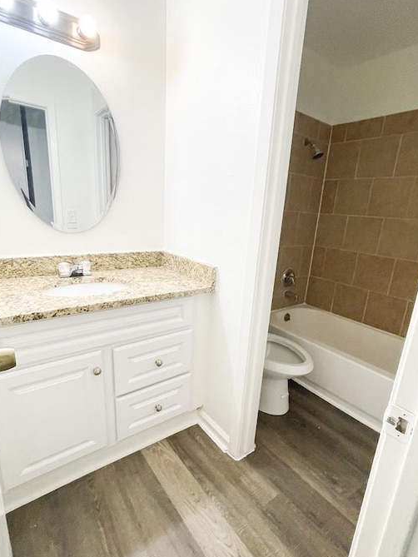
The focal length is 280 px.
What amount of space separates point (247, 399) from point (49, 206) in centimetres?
140

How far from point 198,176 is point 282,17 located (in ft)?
2.24

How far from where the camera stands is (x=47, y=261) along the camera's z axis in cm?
149

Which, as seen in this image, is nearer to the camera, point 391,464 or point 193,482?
point 391,464

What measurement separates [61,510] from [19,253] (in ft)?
3.87

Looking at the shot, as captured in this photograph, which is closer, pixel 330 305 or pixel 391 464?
pixel 391 464

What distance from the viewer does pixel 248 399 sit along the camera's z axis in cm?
135

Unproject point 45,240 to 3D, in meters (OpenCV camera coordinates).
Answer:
(-0.85, -0.19, 1.49)

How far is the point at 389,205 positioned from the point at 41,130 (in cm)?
227

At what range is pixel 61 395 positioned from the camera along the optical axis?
3.71 ft

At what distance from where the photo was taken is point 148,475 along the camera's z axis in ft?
4.25

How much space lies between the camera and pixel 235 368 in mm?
1377

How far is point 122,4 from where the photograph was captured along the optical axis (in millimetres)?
1489

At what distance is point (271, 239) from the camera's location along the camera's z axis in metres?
1.18

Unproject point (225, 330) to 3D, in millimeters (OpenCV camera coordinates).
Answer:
(86, 271, 1427)

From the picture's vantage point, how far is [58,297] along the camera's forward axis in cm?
116

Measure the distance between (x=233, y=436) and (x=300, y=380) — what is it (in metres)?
0.87

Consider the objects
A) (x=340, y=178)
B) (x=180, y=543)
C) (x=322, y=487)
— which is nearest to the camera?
(x=180, y=543)

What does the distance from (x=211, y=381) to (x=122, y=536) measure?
752 millimetres

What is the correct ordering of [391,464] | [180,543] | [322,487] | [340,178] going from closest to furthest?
1. [391,464]
2. [180,543]
3. [322,487]
4. [340,178]

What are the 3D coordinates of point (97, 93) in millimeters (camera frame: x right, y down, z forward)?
(-572, -950, 1507)

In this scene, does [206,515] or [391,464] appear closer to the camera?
[391,464]

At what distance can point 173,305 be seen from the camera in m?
1.37
